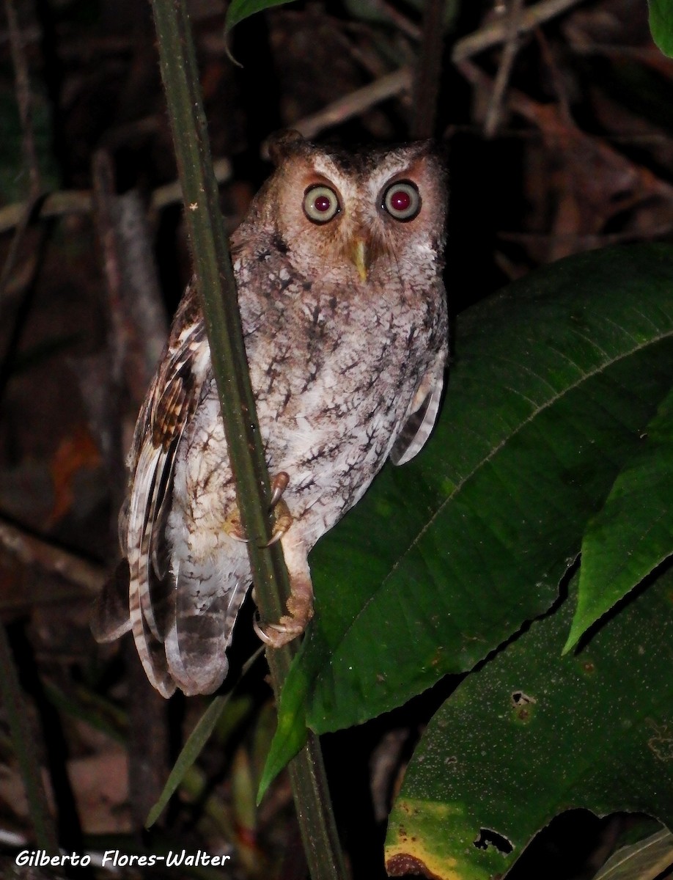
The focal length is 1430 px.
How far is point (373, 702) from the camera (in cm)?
47.5
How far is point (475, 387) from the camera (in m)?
0.55
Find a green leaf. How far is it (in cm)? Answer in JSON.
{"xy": [196, 744], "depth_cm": 52.5}
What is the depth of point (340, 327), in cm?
58.8
